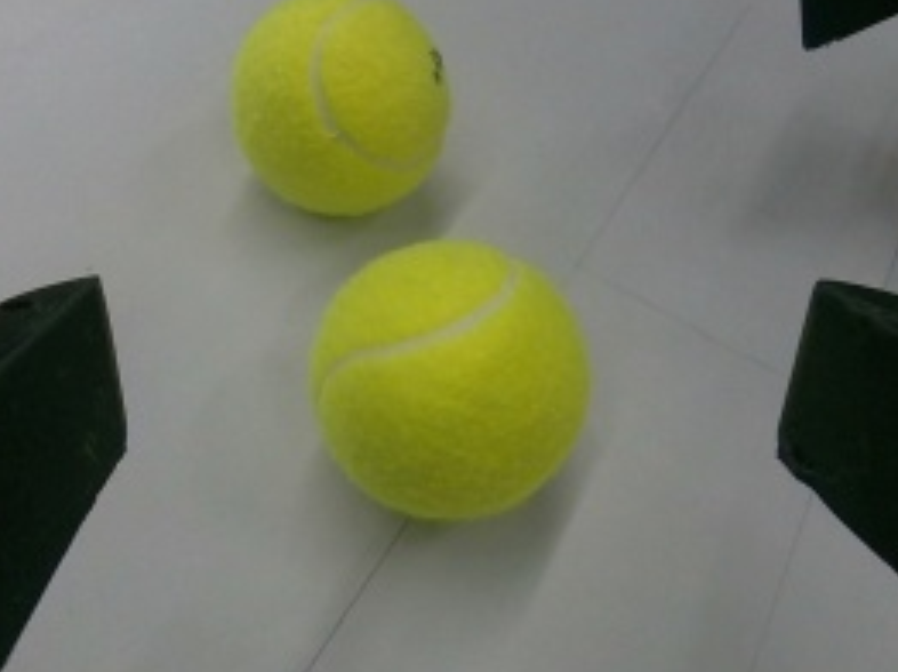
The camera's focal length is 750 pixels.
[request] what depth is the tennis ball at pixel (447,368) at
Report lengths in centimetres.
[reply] Approx. 15.1 cm.
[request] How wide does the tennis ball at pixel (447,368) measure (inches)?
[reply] Approx. 2.4 in.
